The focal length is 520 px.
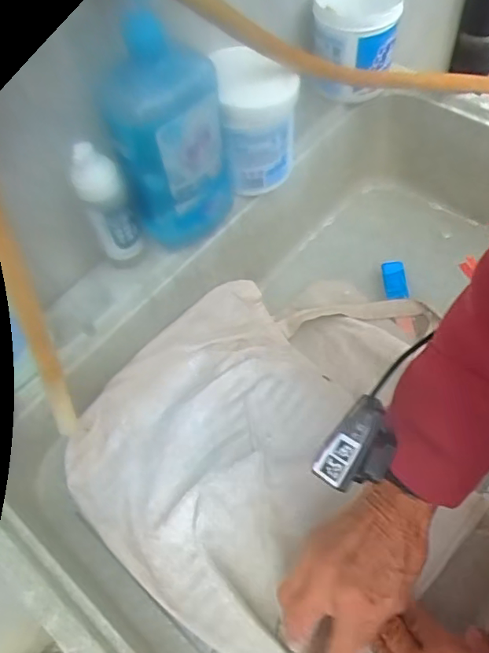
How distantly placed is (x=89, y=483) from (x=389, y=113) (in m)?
0.655

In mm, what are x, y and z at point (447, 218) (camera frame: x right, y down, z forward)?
(333, -177, 855)

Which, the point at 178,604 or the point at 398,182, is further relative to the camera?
the point at 398,182

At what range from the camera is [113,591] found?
1.708 ft

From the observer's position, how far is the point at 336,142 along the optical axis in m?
0.800

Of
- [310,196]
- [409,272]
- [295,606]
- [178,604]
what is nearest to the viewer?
[295,606]

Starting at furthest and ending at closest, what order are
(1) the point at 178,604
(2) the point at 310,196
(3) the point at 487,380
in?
(2) the point at 310,196 → (1) the point at 178,604 → (3) the point at 487,380

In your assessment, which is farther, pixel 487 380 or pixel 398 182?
pixel 398 182

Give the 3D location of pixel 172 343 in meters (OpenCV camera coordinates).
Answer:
(-0.087, 0.020, 0.630)

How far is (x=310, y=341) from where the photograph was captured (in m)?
0.742

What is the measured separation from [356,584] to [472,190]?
66.2 centimetres

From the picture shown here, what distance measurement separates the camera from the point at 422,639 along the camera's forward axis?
385 millimetres

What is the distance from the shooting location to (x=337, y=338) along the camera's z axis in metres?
0.744

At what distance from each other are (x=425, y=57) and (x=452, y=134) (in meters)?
0.504

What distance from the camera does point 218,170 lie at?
0.569 meters

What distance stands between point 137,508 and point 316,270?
48.9 cm

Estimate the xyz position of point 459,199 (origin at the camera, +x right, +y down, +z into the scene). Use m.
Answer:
(0.347, -0.205, 0.842)

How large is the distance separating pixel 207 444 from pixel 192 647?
19.0 centimetres

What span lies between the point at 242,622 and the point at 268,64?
0.539 m

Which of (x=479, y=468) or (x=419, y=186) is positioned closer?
(x=479, y=468)

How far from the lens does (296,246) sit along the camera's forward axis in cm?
83.5

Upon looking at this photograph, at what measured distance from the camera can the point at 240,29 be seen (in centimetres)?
48.9

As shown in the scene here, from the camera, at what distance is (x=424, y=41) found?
1.105 meters
